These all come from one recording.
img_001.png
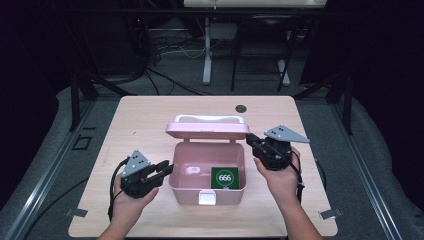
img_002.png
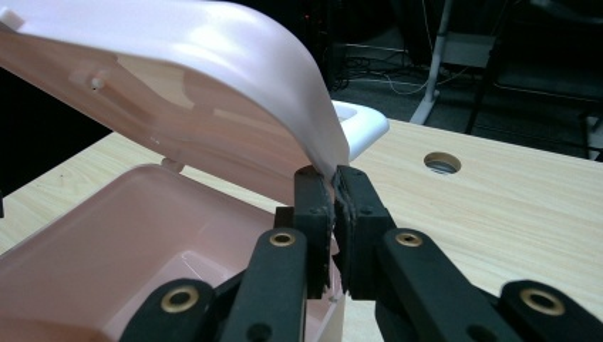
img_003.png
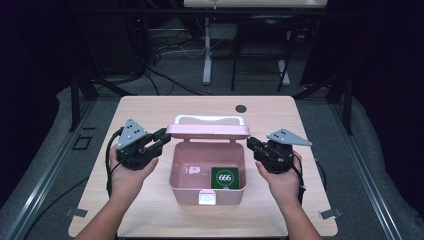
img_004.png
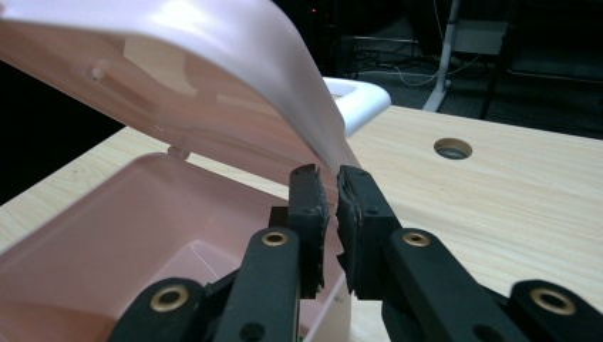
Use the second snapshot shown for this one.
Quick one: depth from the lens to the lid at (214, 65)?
Approx. 7.6 centimeters.
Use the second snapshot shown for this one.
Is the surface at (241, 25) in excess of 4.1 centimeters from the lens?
Yes.
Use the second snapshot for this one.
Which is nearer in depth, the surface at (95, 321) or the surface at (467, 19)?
The surface at (95, 321).
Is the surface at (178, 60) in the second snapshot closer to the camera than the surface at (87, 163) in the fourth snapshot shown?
Yes.
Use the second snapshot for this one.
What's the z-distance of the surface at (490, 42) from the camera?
Approx. 136.3 centimeters.
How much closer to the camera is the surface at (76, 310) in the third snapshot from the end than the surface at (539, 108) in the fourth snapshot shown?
121.8 centimeters.
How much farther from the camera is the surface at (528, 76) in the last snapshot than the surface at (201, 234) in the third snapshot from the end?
67.7 centimeters.
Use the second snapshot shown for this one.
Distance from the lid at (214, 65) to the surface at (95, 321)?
Approx. 31.9 centimeters.
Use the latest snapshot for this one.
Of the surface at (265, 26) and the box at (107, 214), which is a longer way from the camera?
The box at (107, 214).
